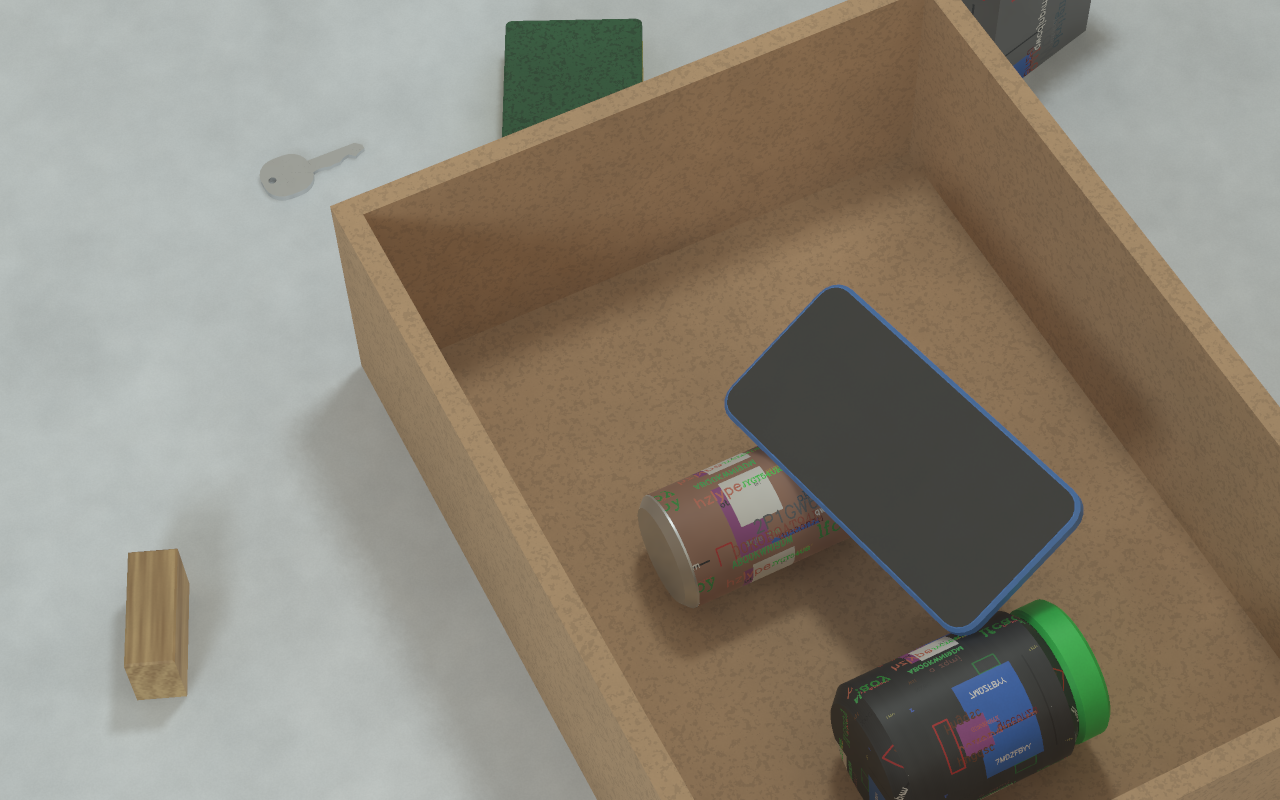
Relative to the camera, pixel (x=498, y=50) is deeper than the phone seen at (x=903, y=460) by 237 millimeters.
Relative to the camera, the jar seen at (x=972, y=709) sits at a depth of 1019 millimeters.
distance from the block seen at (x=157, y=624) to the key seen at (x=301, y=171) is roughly 274 millimeters
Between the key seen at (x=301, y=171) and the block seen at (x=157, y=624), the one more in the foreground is the block.
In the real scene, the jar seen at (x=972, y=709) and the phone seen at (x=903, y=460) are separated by 113 millimeters, point to point.
